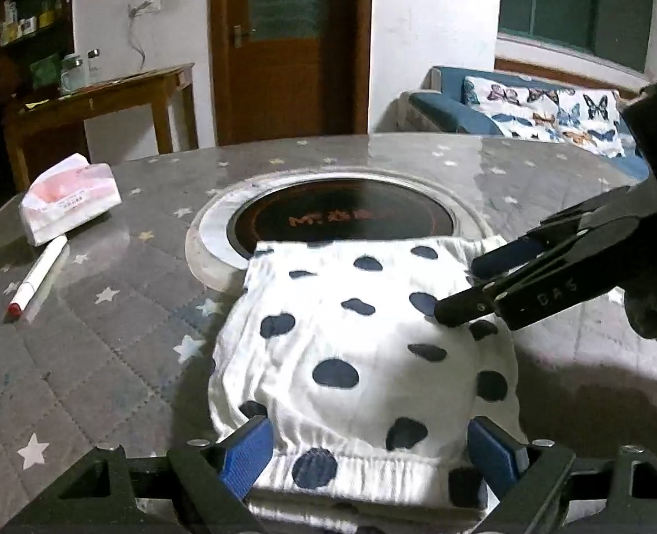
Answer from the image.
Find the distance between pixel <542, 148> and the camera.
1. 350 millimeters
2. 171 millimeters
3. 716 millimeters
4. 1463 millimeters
3. 716 millimeters
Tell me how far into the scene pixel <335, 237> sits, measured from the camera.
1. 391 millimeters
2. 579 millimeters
1. 391 millimeters
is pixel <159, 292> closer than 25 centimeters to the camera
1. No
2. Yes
1. No
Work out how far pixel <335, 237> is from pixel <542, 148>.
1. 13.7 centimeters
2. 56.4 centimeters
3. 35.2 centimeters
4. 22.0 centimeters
2. 56.4 centimeters
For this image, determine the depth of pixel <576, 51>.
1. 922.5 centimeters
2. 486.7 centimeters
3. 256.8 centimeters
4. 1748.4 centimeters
3. 256.8 centimeters
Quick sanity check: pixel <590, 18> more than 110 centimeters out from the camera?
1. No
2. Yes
2. Yes
